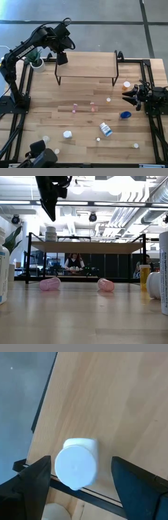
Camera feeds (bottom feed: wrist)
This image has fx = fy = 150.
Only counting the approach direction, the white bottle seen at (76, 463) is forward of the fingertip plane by 2.1 cm.
